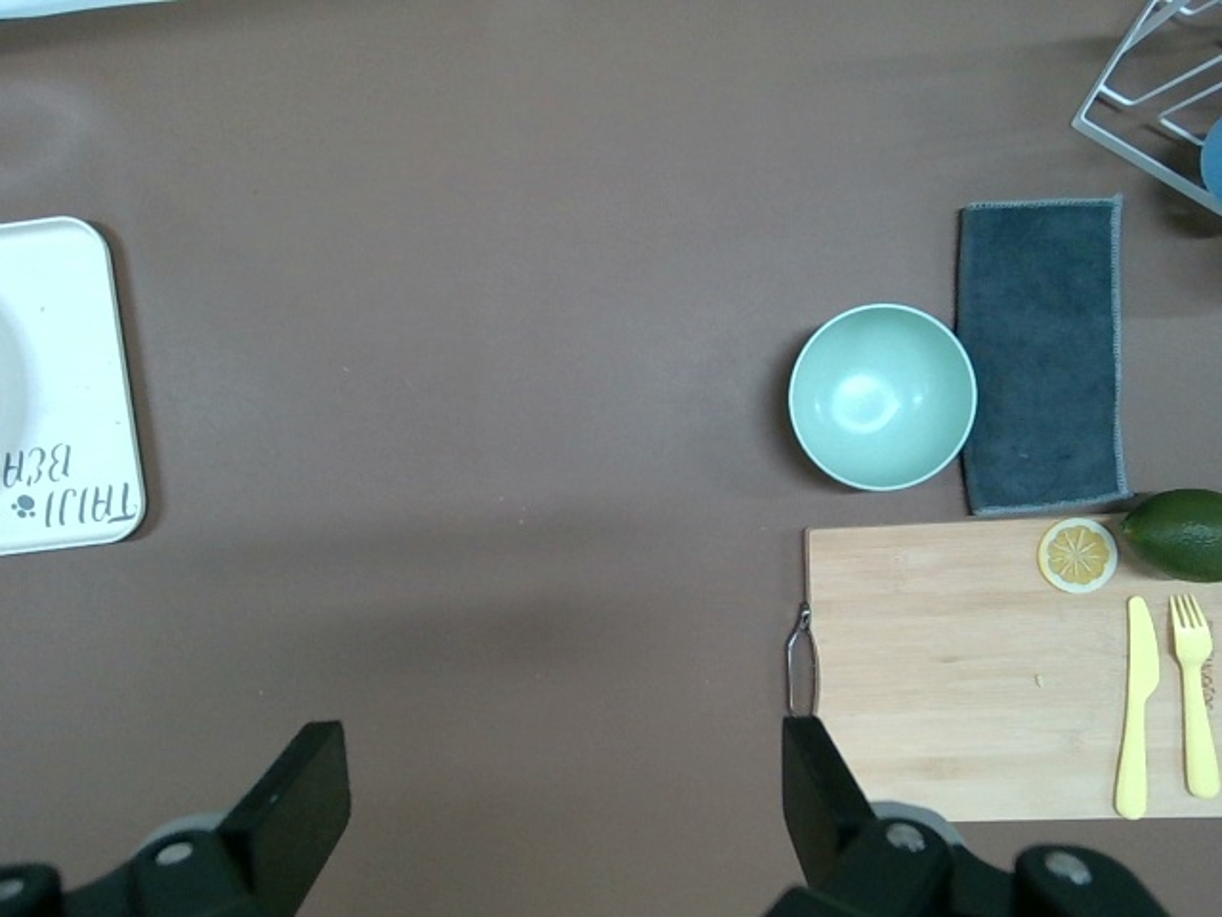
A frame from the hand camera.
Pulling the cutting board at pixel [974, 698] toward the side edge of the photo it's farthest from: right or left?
left
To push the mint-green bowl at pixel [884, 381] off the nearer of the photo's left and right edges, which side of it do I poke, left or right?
left
